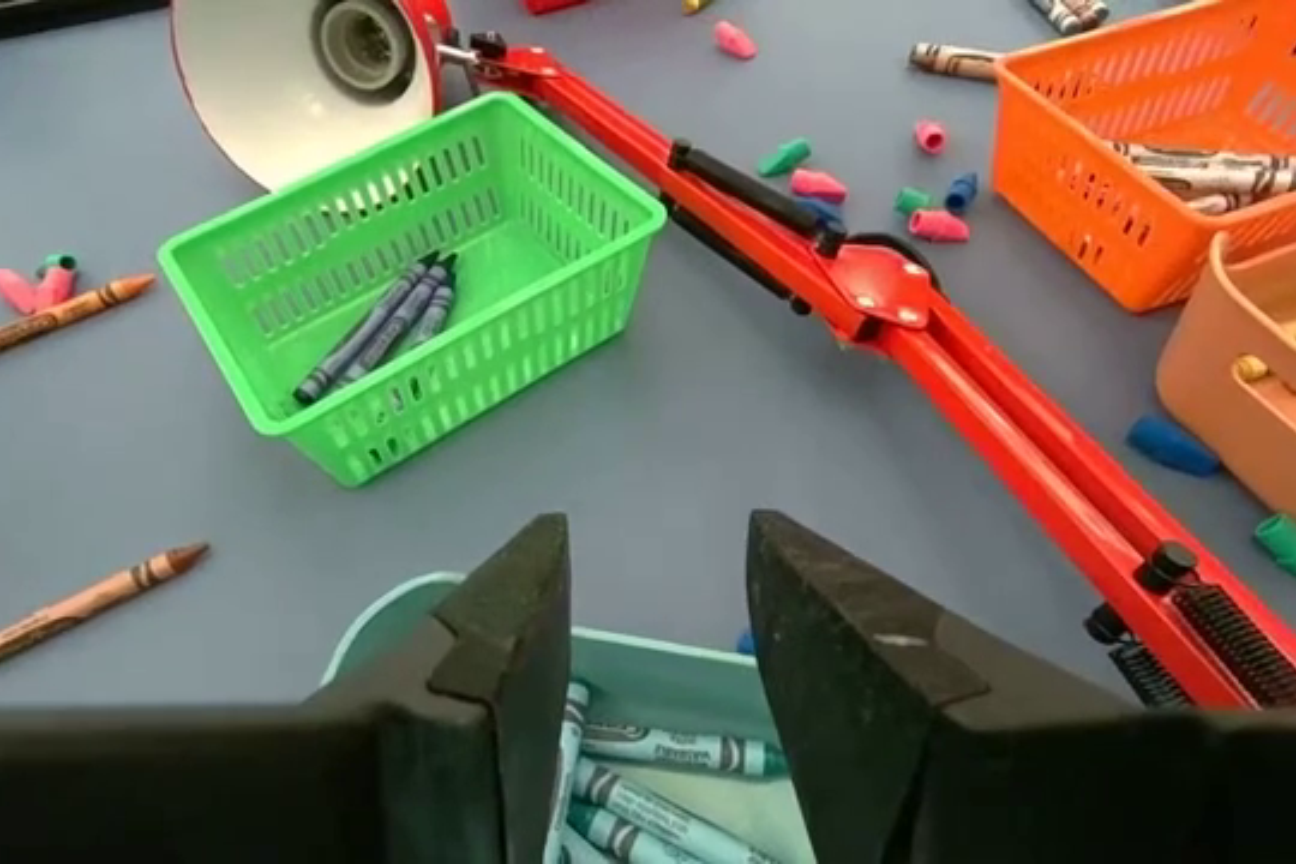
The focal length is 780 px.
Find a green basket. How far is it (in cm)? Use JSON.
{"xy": [481, 188], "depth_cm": 33.9}
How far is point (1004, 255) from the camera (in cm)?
32.2
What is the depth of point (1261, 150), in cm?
34.3
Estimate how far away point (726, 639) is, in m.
0.236
